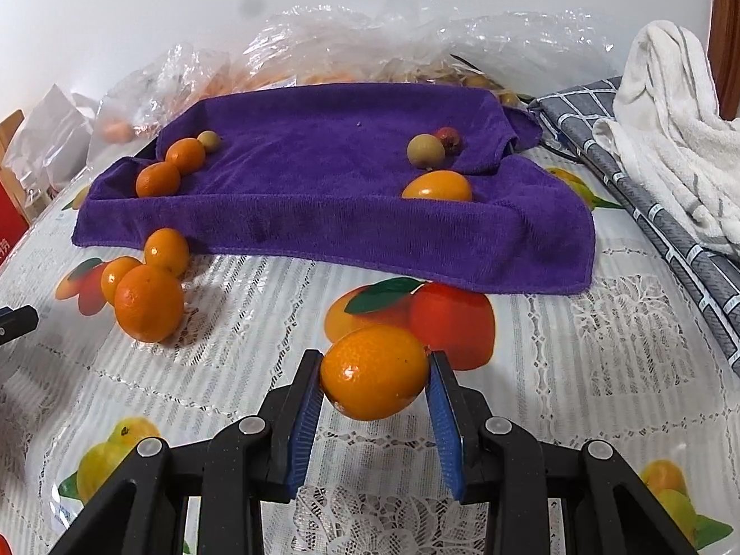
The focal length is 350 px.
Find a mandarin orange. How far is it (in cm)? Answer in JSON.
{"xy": [375, 374], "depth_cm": 10.4}
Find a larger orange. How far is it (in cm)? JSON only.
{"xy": [436, 187], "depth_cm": 19.1}
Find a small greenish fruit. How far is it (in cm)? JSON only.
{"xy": [208, 140], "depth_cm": 28.8}
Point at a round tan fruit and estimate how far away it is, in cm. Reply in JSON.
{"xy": [425, 150], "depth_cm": 23.8}
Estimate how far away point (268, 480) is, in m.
0.063
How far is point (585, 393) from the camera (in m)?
0.132
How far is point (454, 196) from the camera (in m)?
0.188
